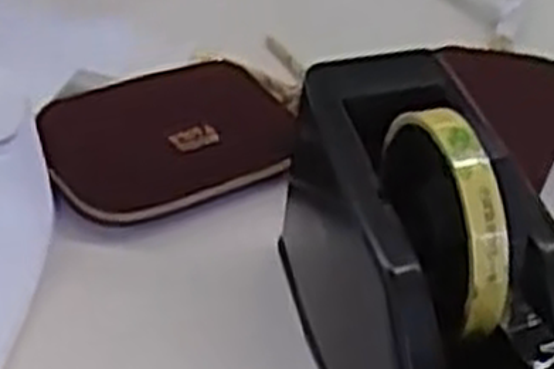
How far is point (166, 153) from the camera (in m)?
0.51
